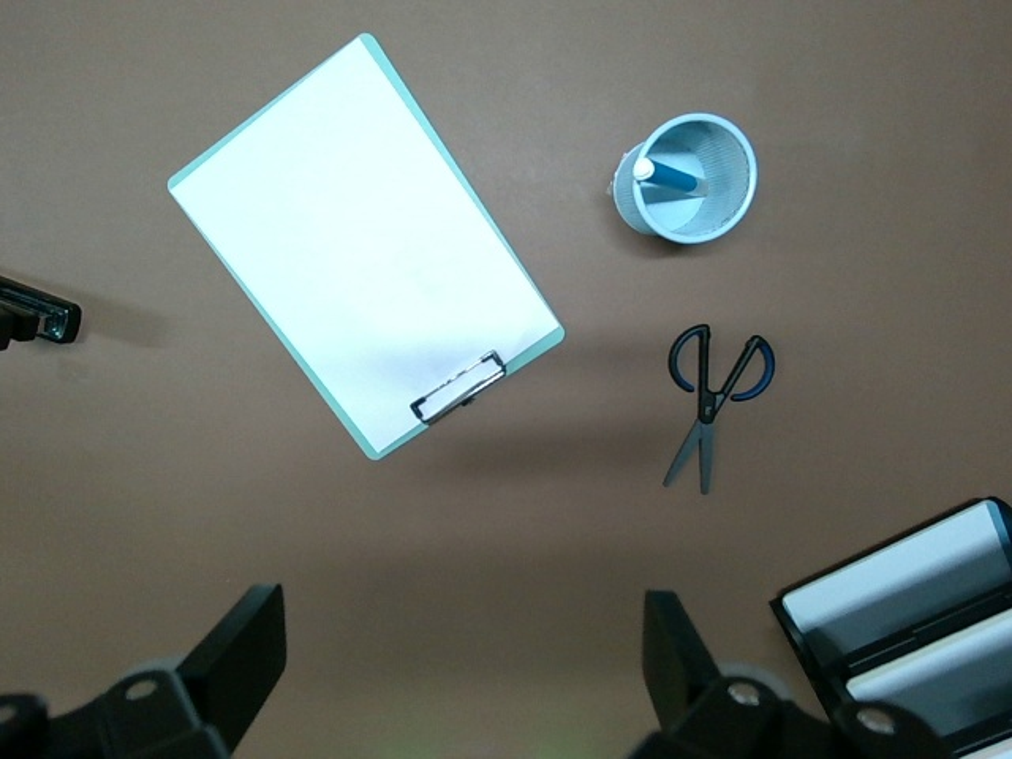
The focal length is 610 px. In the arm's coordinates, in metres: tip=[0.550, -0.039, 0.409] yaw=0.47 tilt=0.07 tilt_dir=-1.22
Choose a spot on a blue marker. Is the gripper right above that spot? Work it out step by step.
Blue marker: at (652, 173)
Where the gripper would land: (497, 364)
Gap right in the picture ≈ 0.111 m
Gap up in the picture ≈ 0.151 m
Picture right, in the arm's axes = (cos(yaw), sin(yaw)) = (cos(0.47), sin(0.47)) = (0.892, 0.453)
Picture up, in the arm's axes = (-sin(yaw), cos(yaw)) = (-0.453, 0.892)
Move = gap right × picture right + gap up × picture up = 0.111 × (0.892, 0.453) + 0.151 × (-0.453, 0.892) = (0.031, 0.185) m
Target = tip + move = (0.550, -0.039) + (0.031, 0.185) = (0.581, 0.146) m
Distance to move = √(0.031² + 0.185²) = 0.188 m
Lined up (within 0.02 m)? 0.188 ≥ 0.02, so no
